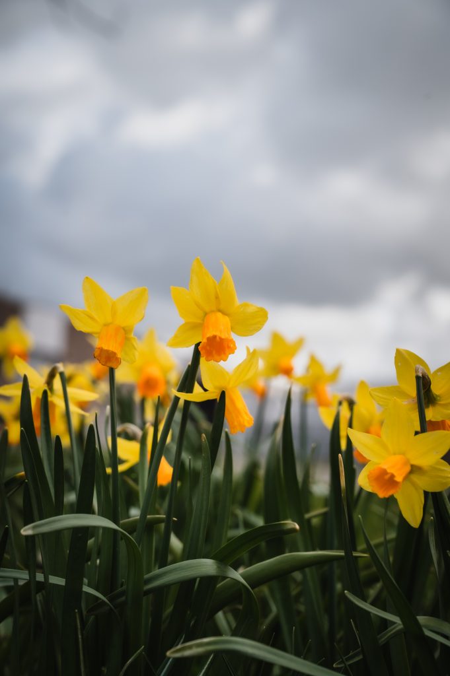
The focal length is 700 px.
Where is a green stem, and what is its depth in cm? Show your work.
Location: (71, 432)
Endpoints: (62, 370), (77, 494)
Span in the image = sqrt((77 - 62)**2 + (494 - 370)**2) = 125 px
Actual span ~ 9.1 cm
Depth = focal length * actual span / span in the image = 700 * 9.1 / 125 = 51.0 cm
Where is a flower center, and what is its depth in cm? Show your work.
Location: (217, 338)
Endpoints: (217, 312), (217, 361)
Span in the image = 361 - 312 = 49 px
Actual span ~ 3.0 cm
Depth = focal length * actual span / span in the image = 700 * 3.0 / 49 = 42.9 cm
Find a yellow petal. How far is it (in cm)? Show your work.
Location: (203, 287)
Endpoints: (195, 258), (211, 311)
Span in the image = sqrt((211 - 195)**2 + (311 - 258)**2) = 55 px
Actual span ~ 3.5 cm
Depth = focal length * actual span / span in the image = 700 * 3.5 / 55 = 44.5 cm
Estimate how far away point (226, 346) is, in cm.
43.1
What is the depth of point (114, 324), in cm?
47.2
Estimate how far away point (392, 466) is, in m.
0.42
